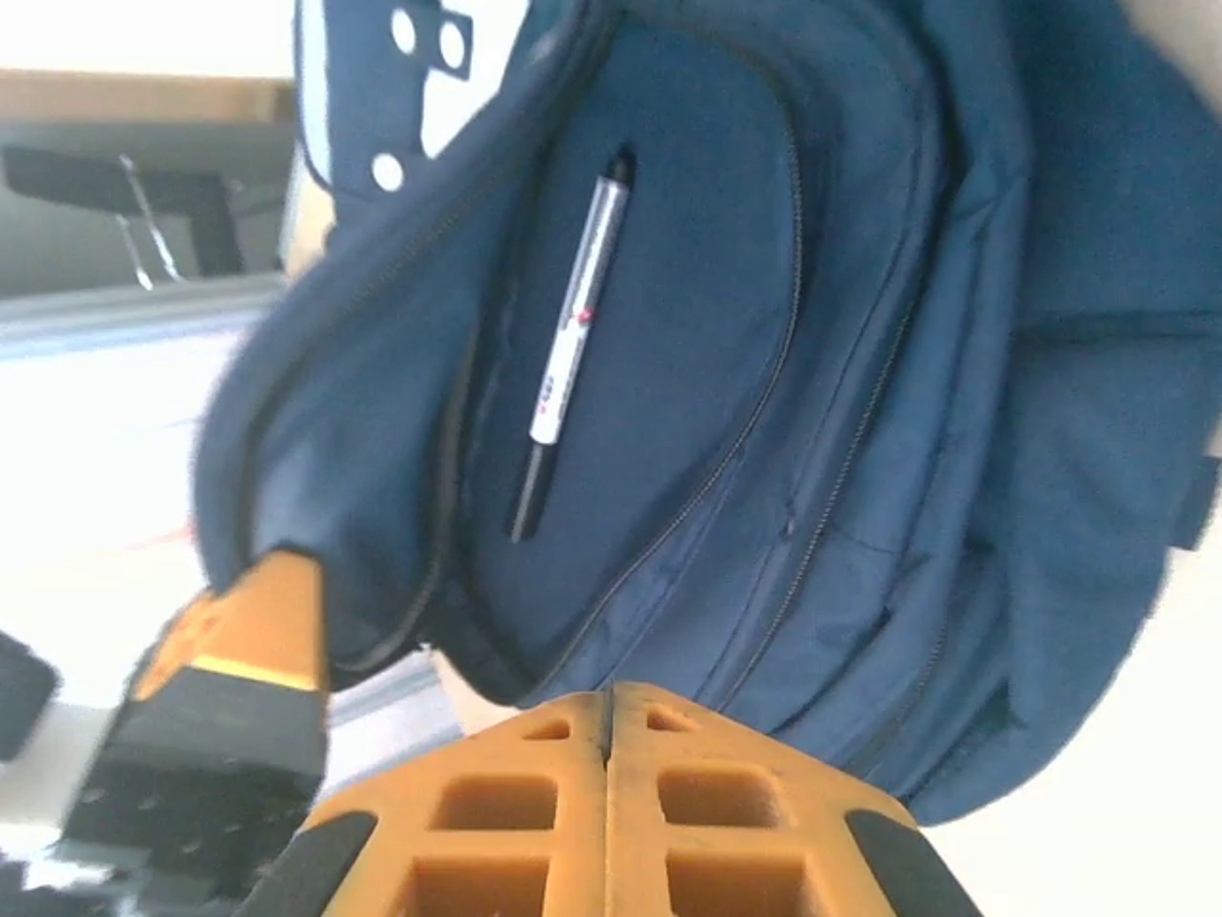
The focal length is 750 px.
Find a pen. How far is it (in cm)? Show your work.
Location: (569, 354)
Endpoints: (515, 542), (624, 148)
Size in pixels = sqrt((624 - 515)^2 + (542 - 148)^2) = 409 px
Physical size ≈ 15.7 cm
Depth = focal length * physical size / size in pixels = 750 * 15.7 / 409 = 28.8 cm
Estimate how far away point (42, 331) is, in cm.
74.4
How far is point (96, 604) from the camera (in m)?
0.679
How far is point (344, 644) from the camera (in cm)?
26.1
